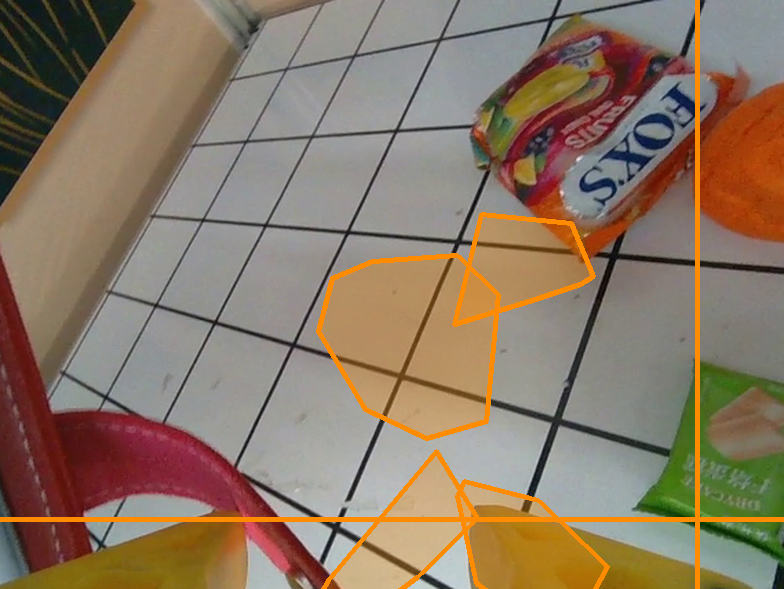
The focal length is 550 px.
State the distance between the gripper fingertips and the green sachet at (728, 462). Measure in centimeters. 20.2
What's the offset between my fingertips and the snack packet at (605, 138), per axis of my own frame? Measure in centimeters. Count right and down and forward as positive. 13.9, -3.8, 24.1
